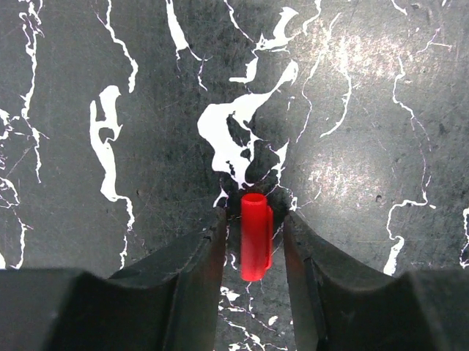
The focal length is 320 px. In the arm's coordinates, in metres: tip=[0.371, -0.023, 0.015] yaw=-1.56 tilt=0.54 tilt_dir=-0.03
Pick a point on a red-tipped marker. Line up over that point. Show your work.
Red-tipped marker: pixel (256, 248)
Going straight down, the gripper lands at: (253, 216)
Gap right in the picture ≈ 0.001 m
Gap up in the picture ≈ -0.012 m
Picture right, in the arm's axes = (cos(yaw), sin(yaw)) = (cos(-1.56), sin(-1.56)) = (0.011, -1.000)
Picture up, in the arm's axes = (-sin(yaw), cos(yaw)) = (1.000, 0.011)
Move = gap right × picture right + gap up × picture up = 0.001 × (0.011, -1.000) + (-0.012) × (1.000, 0.011) = (-0.012, -0.001) m
Goal = tip + move = (0.371, -0.023) + (-0.012, -0.001) = (0.359, -0.024) m
Distance to move = √((-0.012)² + (-0.001)²) = 0.012 m
Lined up before moving (within 0.02 m)? 0.012 < 0.02, so yes
